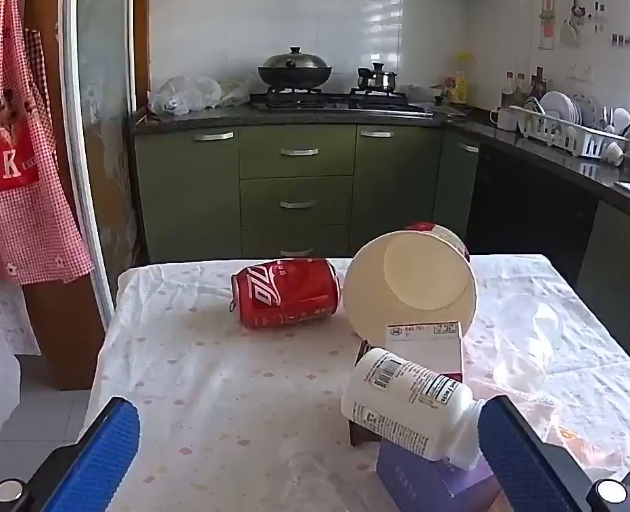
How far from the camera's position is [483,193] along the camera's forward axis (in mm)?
1485

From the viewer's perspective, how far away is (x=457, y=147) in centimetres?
162.5

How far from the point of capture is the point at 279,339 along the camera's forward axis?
0.44 metres

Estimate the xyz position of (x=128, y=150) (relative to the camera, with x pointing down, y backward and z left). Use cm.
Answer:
(-41.8, -145.9, 71.4)

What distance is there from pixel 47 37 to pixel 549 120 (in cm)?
165.7

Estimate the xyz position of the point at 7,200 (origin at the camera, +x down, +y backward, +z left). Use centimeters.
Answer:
(-15.3, -81.5, 75.0)

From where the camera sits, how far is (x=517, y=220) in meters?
1.31

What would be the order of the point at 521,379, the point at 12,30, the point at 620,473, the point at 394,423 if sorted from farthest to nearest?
the point at 12,30
the point at 521,379
the point at 620,473
the point at 394,423

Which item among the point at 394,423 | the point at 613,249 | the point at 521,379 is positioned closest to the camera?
the point at 394,423

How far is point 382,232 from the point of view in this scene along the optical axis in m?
1.86

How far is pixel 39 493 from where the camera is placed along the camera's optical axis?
5.8cm

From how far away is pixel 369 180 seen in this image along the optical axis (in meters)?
1.73

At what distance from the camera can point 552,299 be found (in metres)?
0.53

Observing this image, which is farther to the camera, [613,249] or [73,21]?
[613,249]

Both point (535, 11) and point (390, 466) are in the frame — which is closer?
point (390, 466)

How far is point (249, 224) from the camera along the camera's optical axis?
5.570 feet

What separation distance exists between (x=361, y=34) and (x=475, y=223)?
3.809 ft

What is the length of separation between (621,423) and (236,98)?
186.9 cm

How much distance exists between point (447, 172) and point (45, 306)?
1.60 meters

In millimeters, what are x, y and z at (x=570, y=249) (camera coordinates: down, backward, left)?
(-34, -1069, -758)

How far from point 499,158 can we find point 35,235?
147.2 cm

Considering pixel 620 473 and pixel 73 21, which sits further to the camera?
pixel 73 21

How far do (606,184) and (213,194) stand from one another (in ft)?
4.51
